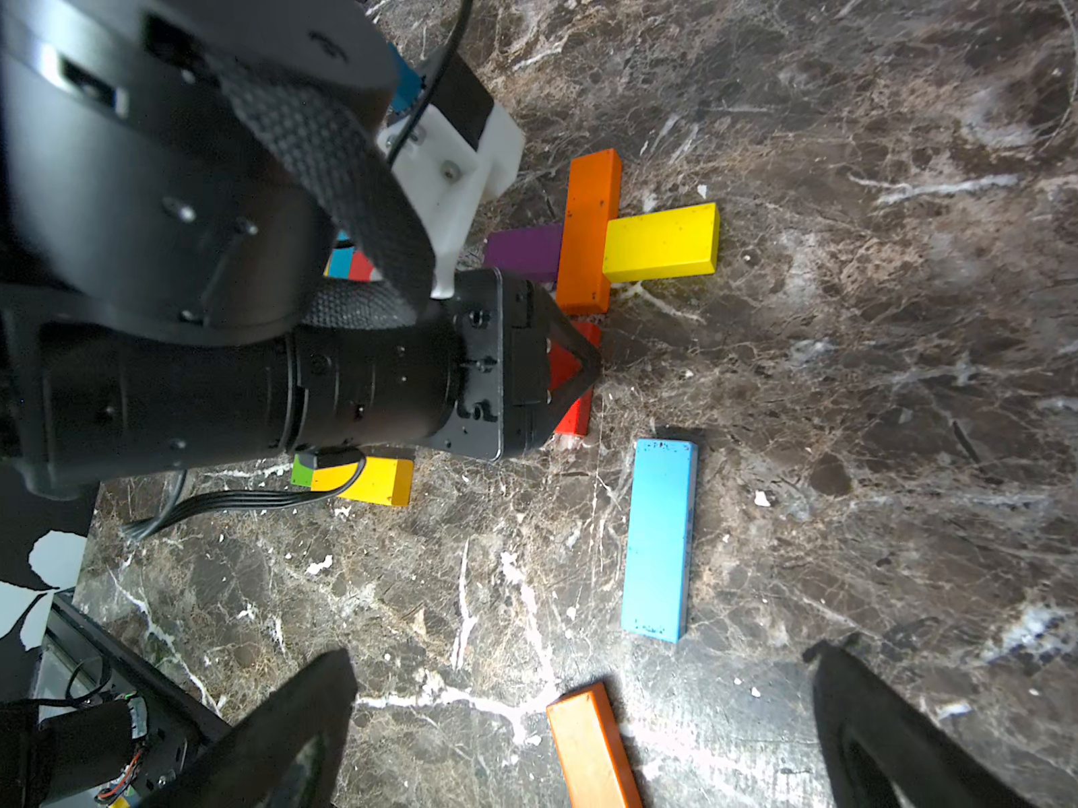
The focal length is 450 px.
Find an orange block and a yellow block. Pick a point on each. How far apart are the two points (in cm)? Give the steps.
Orange block: pixel (595, 170), depth ≈ 26.8 cm
Yellow block: pixel (658, 245), depth ≈ 24.0 cm
Difference across the image ≈ 6.0 cm
Depth difference = 26.8 - 24.0 = 2.8 cm
Distance = √(difference across the image² + depth difference²) = √(6.0² + 2.8²) = 6.6 cm
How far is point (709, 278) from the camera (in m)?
0.239
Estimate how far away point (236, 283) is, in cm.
8.9
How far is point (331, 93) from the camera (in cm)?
7.5
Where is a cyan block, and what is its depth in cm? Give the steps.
Location: (654, 607)
Edge pixels: (629, 538), (689, 542)
Span in pixels = √((689 - 629)² + (542 - 538)²) = 60 px
Real span ≈ 2.9 cm
Depth = focal length × real span / span in pixels = 450 × 2.9 / 60 = 21.8 cm
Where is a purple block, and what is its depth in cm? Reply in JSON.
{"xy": [523, 254], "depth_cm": 28.4}
